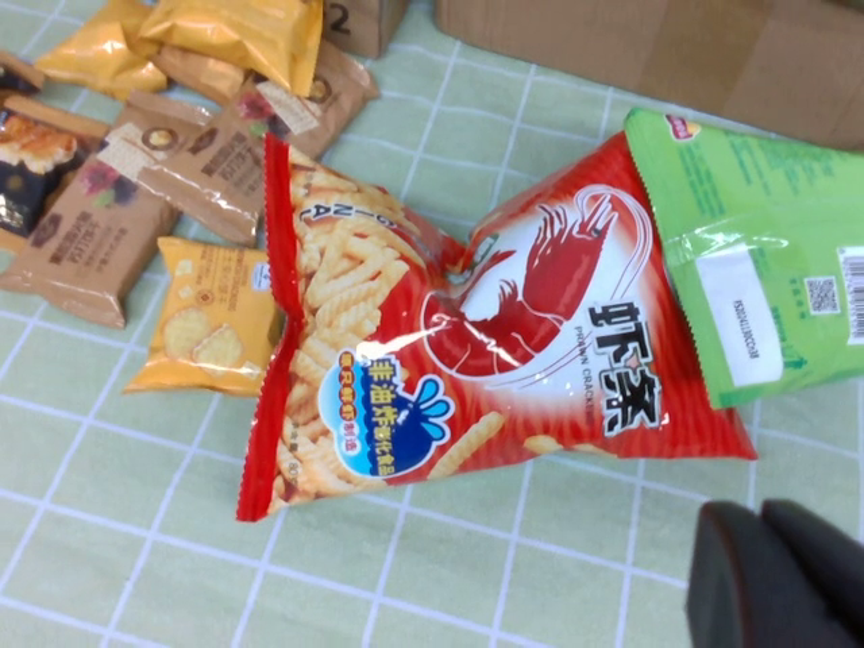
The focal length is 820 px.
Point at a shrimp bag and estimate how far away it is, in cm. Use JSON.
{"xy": [434, 358], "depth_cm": 30.4}
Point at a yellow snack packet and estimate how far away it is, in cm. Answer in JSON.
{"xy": [267, 37], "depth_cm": 42.1}
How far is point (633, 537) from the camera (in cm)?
34.5
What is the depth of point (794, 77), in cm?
43.6
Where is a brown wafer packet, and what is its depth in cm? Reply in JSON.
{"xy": [91, 249], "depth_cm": 38.3}
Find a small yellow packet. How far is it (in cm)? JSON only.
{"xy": [218, 334], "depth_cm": 35.6}
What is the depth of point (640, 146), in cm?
34.9
